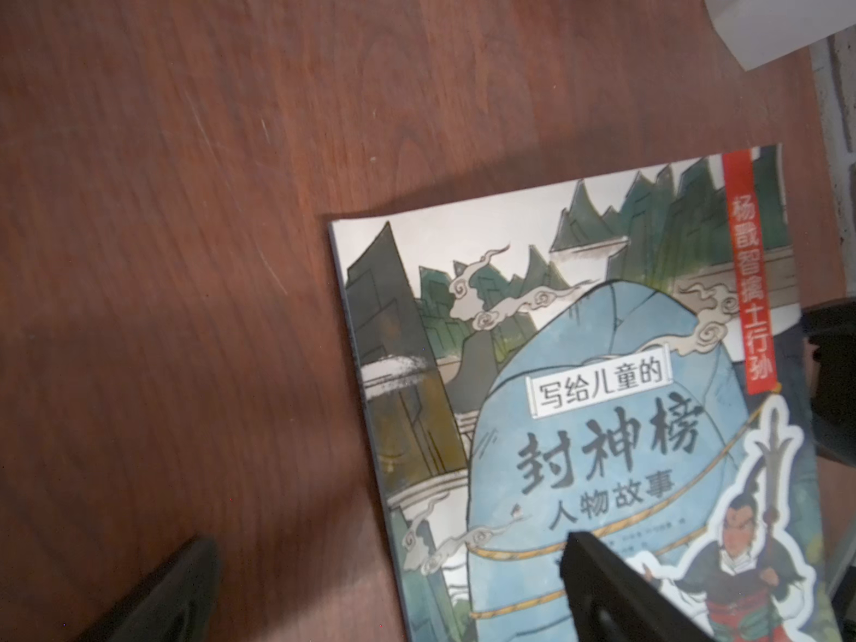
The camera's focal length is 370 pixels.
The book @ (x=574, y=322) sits 4.0 in from the gripper's fingertips.
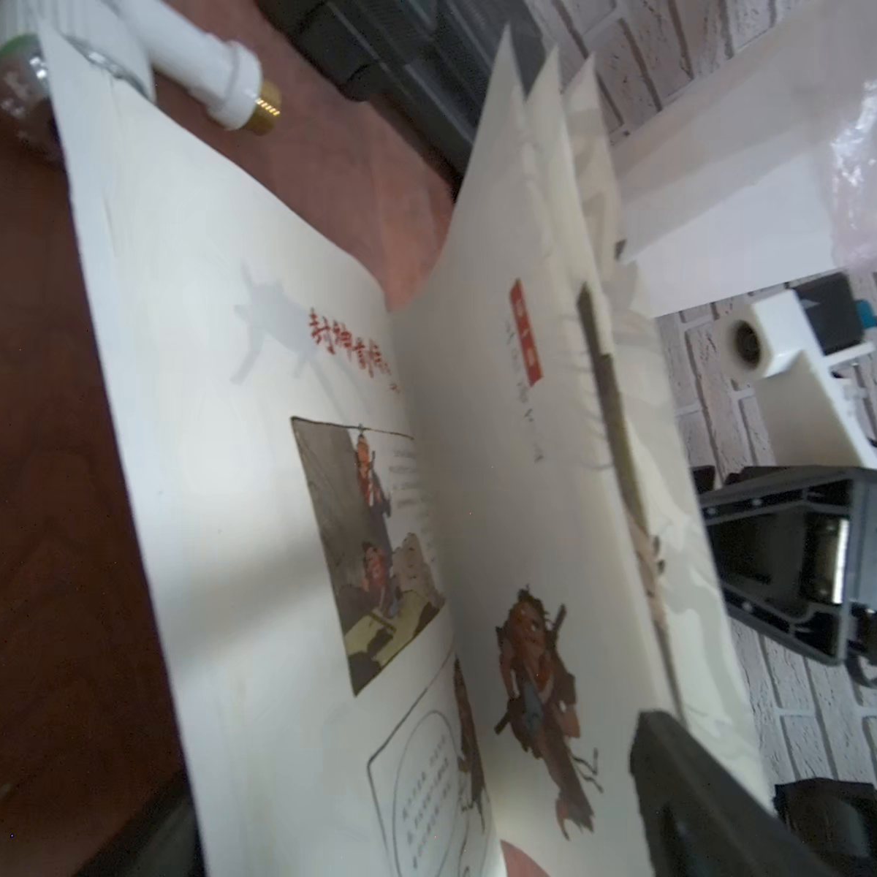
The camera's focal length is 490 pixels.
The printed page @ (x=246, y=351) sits 3.4 in from the gripper's fingertips.
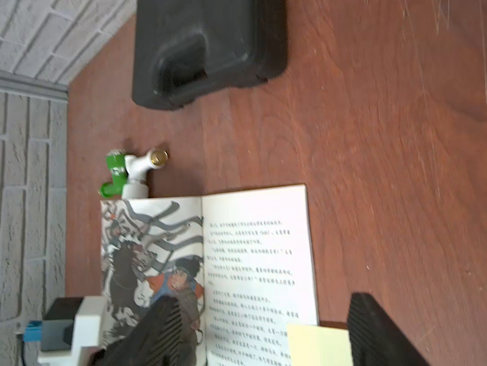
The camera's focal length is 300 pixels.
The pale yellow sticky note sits 9.2 in from the gripper's fingertips.
